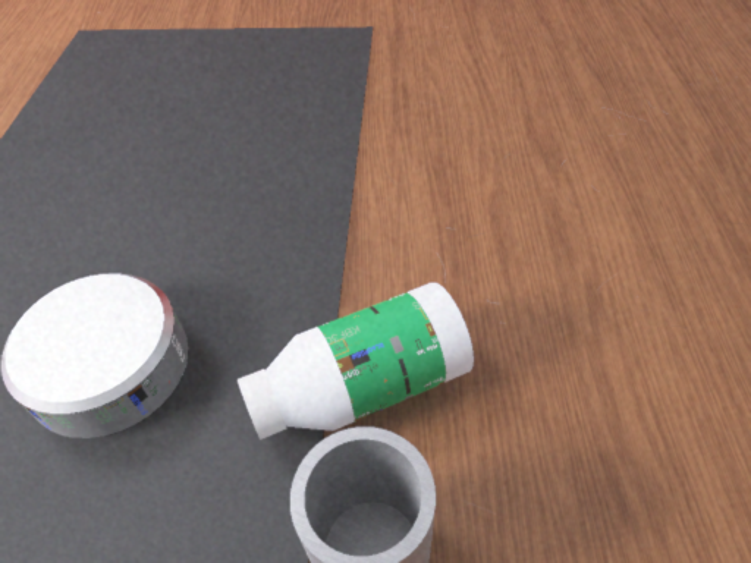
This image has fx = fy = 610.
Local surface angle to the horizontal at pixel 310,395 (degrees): 50
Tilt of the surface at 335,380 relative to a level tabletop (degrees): 37
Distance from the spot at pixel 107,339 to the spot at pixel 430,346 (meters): 0.16
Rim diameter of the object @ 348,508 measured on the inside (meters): 0.04
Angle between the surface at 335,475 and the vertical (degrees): 0
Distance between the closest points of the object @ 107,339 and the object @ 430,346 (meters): 0.04
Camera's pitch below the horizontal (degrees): 51
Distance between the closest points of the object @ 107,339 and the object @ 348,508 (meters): 0.10
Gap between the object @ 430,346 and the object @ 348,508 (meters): 0.03
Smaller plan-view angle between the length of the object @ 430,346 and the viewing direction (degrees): 69
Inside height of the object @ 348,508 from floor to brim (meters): 0.07
